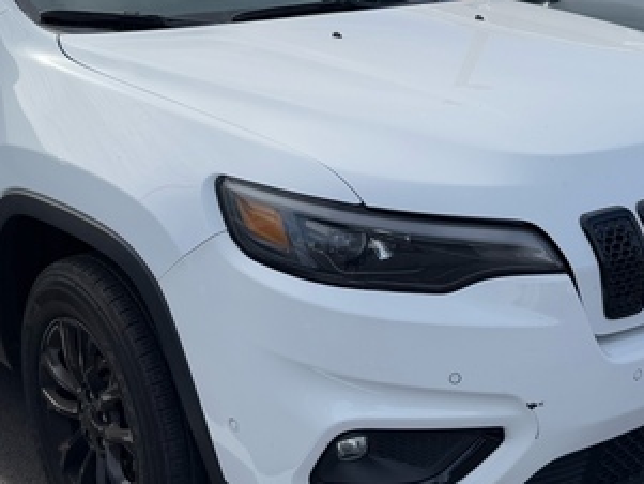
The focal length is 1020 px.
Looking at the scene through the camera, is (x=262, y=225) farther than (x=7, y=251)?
No

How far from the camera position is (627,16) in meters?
4.87

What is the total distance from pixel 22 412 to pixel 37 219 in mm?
1144

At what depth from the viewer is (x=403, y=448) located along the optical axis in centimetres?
205

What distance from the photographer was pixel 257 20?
9.74 ft

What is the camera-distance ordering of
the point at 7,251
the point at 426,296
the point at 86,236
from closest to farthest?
1. the point at 426,296
2. the point at 86,236
3. the point at 7,251

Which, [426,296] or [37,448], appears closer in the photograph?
[426,296]

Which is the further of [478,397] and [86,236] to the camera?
[86,236]

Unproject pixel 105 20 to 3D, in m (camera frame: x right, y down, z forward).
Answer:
(-0.60, -0.61, 2.78)

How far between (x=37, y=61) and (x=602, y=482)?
170 centimetres

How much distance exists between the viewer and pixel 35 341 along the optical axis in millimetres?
2666

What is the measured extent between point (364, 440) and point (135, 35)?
4.30 feet

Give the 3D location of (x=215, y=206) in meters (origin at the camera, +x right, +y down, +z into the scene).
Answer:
(-0.22, -0.07, 2.07)

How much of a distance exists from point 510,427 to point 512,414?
0.11 ft

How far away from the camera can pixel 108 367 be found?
96.6 inches

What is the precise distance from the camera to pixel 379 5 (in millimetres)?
3318

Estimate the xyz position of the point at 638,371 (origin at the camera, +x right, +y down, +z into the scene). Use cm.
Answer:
(64, 26, 213)

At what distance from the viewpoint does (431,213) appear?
6.50ft

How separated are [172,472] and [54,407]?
1.83 ft

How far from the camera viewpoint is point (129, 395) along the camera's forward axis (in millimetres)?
2301

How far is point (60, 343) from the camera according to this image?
260cm

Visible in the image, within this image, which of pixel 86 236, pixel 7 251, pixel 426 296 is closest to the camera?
pixel 426 296

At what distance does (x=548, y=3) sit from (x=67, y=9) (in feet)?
8.39
